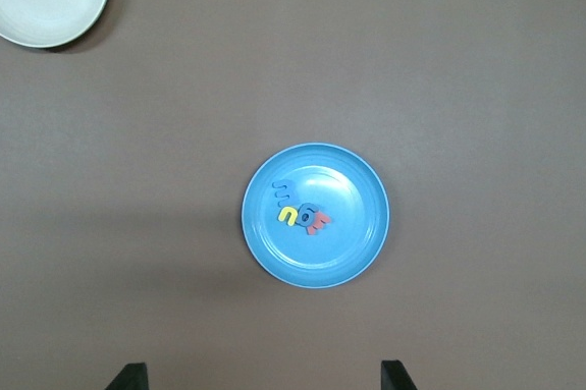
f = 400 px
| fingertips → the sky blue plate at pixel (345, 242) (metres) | 0.397 |
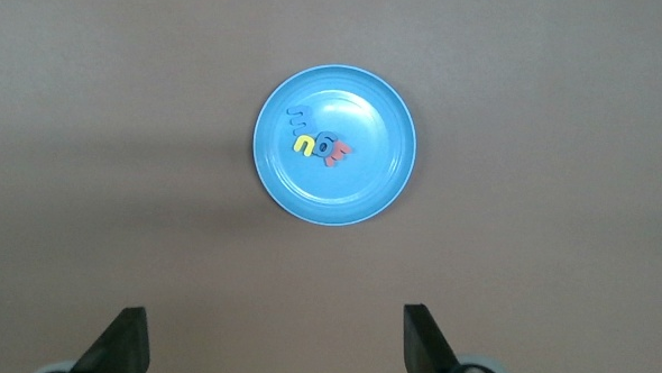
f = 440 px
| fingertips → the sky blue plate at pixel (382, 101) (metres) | 0.404 |
